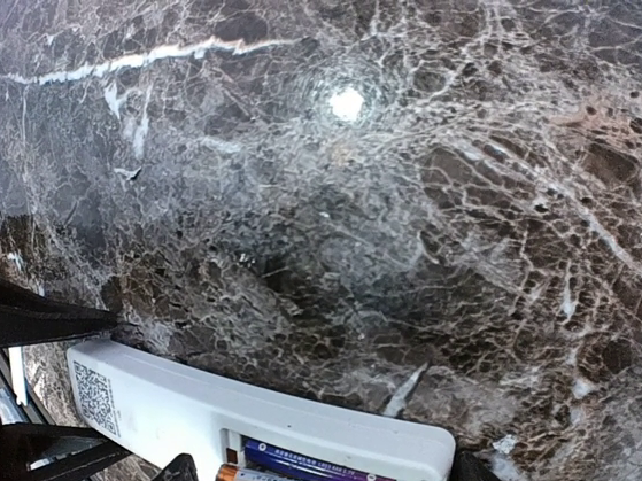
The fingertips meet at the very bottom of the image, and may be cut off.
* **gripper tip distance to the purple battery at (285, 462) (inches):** 0.4
